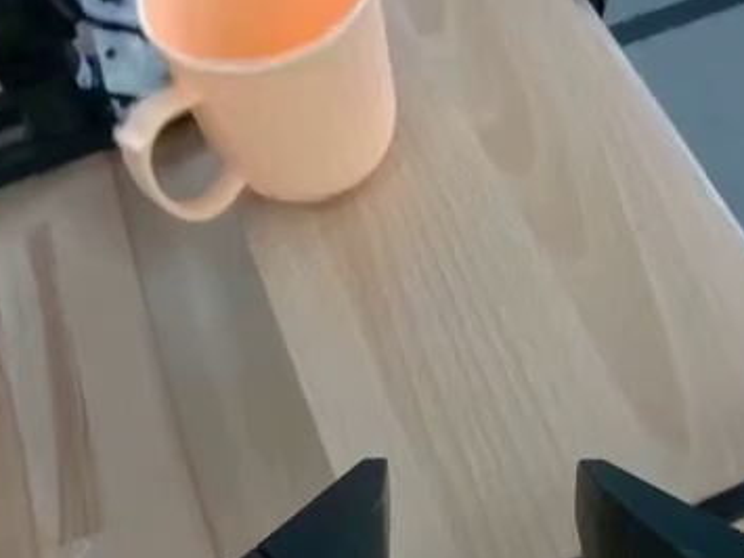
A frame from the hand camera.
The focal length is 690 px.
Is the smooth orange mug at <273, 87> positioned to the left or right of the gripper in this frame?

left

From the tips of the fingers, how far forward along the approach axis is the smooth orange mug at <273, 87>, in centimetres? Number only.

16.1

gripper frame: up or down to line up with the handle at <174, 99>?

up

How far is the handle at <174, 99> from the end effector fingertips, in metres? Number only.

0.202

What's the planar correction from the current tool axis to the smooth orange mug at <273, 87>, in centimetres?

left by 6.7, up by 6.5

